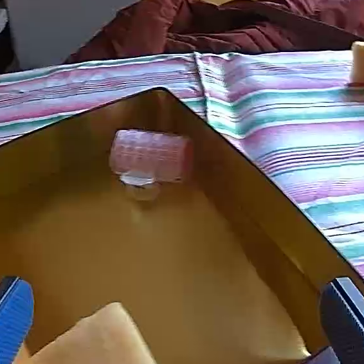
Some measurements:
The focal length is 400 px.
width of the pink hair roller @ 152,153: 43 mm
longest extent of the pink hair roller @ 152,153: 70 mm
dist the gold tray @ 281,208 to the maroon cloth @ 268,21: 464 mm
